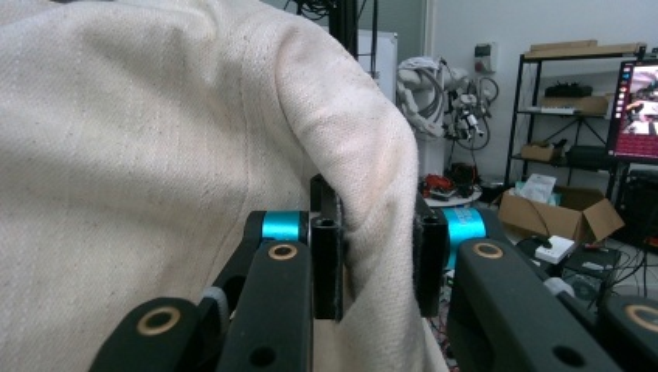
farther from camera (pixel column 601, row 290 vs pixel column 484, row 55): Pixel column 484, row 55
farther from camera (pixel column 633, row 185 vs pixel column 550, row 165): Pixel column 550, row 165
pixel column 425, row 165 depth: 304 cm
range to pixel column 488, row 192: 301 cm
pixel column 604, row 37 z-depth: 246 cm
